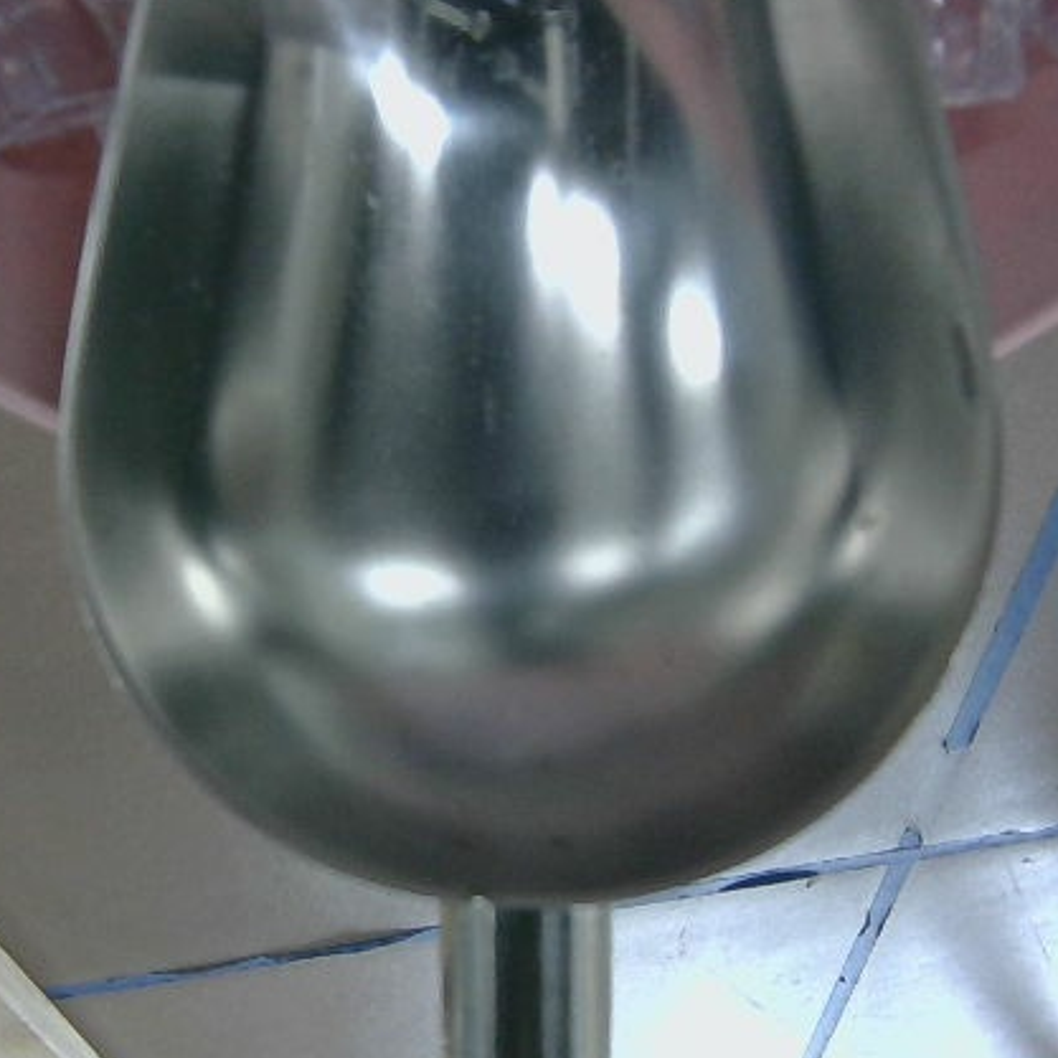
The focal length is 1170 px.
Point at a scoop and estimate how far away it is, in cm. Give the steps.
Position in the image: (531, 424)
Endpoints: (74, 550), (985, 550)
Size in the image = 985 - 74 = 911 px
Actual size ~ 9.0 cm
Distance = focal length * actual size / size in the image = 1170 * 9.0 / 911 = 11.6 cm
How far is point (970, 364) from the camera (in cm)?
11.7
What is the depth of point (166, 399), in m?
0.114
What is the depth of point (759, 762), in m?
0.111
